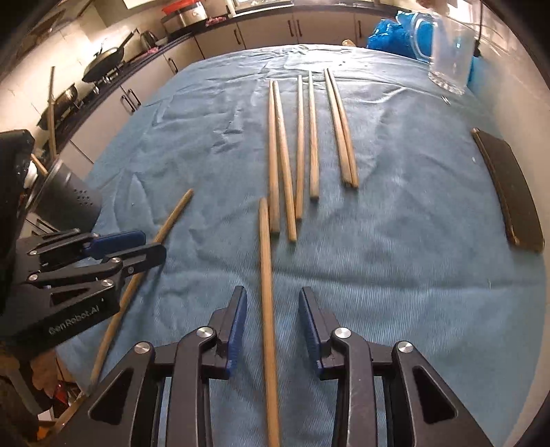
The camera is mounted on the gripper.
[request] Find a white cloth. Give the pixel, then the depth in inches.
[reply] The camera can't see the white cloth from here.
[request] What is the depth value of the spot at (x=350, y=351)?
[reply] Approximately 2.5 inches
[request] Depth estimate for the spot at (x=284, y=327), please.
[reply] Approximately 4.8 inches
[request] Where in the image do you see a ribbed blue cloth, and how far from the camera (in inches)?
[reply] (x=395, y=258), 4.9 inches
